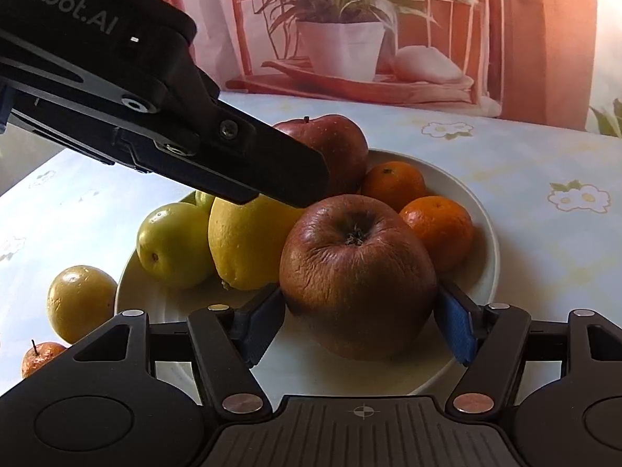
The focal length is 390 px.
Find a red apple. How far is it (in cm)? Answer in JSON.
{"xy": [341, 145], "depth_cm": 21.8}
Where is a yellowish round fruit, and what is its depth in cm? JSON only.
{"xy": [81, 303], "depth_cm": 15.9}
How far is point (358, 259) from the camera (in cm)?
11.8
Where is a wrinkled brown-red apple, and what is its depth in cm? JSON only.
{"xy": [359, 276], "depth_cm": 11.6}
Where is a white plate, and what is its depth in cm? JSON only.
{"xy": [482, 250], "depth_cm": 17.8}
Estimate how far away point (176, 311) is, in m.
0.192
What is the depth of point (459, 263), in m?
0.184
